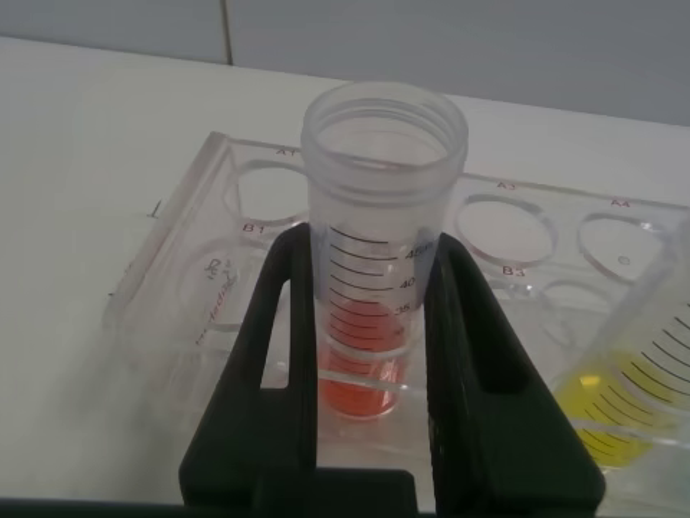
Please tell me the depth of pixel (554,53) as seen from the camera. about 29.3 centimetres
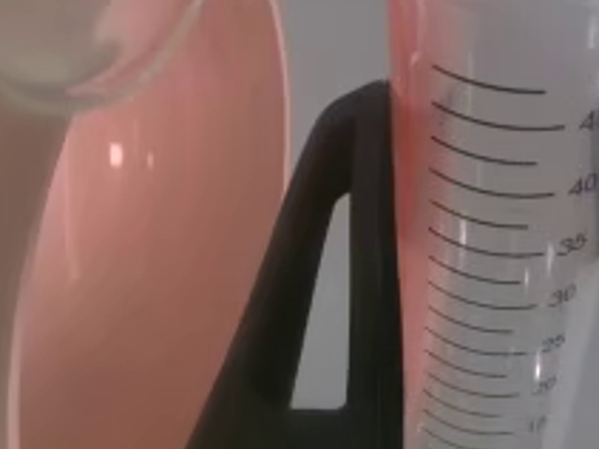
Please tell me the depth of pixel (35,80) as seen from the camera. about 15.2 centimetres
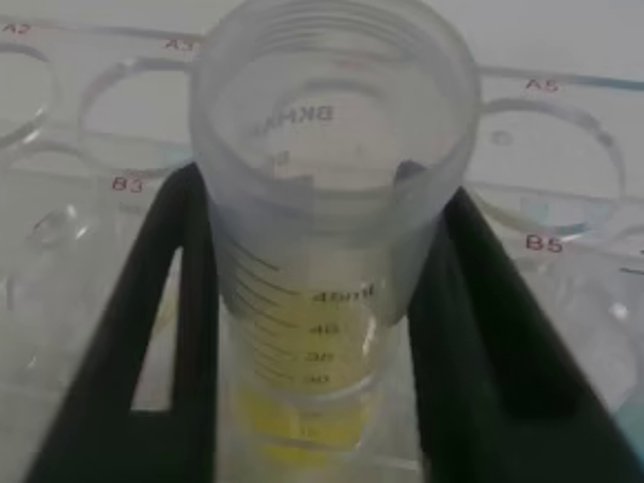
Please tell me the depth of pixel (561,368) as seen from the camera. about 8.5 centimetres
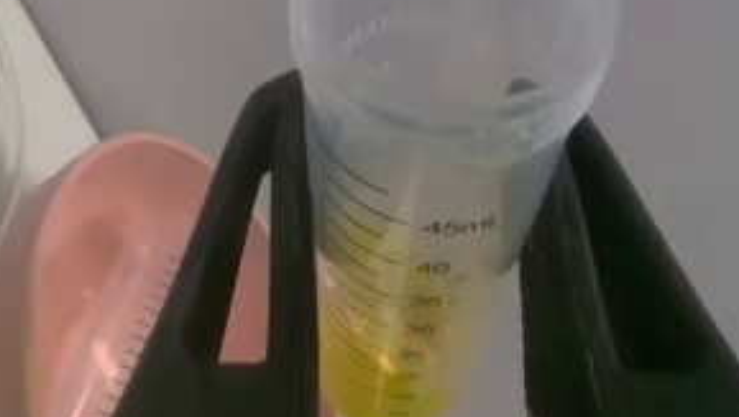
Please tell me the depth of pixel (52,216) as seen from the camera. about 18.8 centimetres
